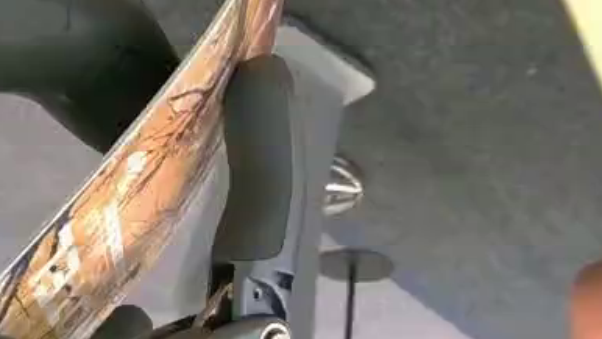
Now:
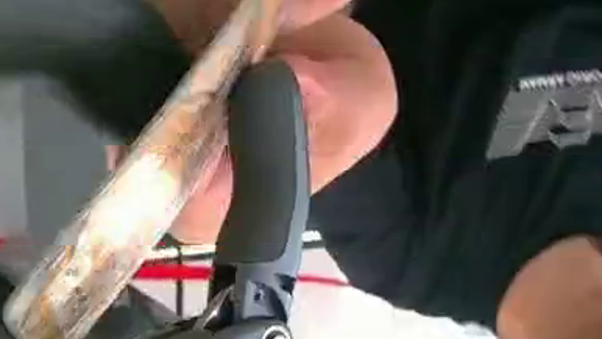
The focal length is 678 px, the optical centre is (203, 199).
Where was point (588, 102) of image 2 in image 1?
out of view
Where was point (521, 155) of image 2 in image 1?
out of view
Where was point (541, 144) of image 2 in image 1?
out of view
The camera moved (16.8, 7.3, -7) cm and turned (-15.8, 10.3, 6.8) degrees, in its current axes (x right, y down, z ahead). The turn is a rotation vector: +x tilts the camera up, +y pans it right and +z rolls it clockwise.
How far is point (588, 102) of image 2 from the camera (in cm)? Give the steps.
Match in image 1: out of view, so can't triangulate
Depth: about 69.1 cm
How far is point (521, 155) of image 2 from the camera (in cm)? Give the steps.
Match in image 1: out of view, so can't triangulate
Depth: about 69.9 cm
